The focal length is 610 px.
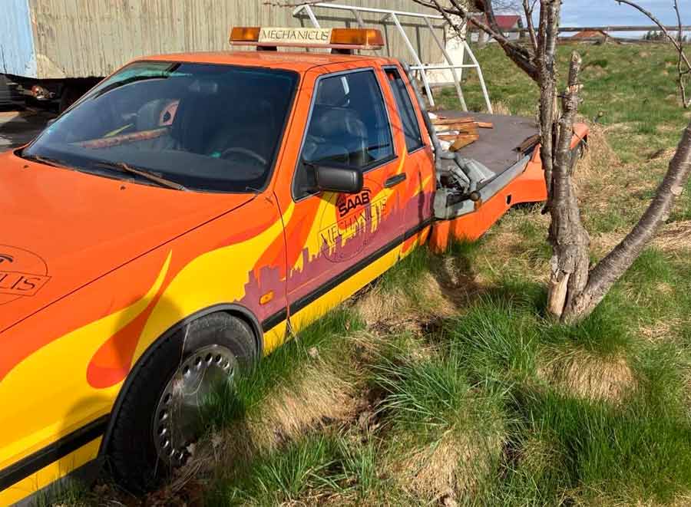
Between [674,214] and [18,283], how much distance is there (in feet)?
19.0

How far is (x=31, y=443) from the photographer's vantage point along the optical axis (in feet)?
6.07

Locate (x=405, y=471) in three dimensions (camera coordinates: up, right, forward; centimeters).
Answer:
(-88, 24, 246)

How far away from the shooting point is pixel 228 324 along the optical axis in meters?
2.57

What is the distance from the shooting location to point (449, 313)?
3.92m

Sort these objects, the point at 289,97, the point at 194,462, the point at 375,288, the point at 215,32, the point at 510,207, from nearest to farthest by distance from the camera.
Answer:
the point at 194,462 < the point at 289,97 < the point at 375,288 < the point at 510,207 < the point at 215,32

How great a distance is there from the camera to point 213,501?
229 cm

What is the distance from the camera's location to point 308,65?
10.9 feet

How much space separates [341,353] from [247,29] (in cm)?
263

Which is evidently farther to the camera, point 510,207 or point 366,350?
point 510,207

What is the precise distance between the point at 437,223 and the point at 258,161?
1895 millimetres

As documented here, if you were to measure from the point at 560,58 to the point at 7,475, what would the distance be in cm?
2137

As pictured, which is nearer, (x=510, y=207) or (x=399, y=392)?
(x=399, y=392)

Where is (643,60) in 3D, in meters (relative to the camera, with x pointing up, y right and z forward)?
(6.57, 10.17, 20.80)

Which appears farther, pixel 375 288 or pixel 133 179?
pixel 375 288

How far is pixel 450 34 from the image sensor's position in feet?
47.0

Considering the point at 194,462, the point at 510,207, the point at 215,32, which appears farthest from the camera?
the point at 215,32

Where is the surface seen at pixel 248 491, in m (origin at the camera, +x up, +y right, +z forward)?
(-0.89, -0.37, 2.29)

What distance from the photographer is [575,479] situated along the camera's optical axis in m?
2.42

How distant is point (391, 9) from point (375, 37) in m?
10.7

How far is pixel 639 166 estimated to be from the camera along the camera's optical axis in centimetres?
841

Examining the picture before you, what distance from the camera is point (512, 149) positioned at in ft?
19.3

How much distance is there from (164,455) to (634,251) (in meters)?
2.50
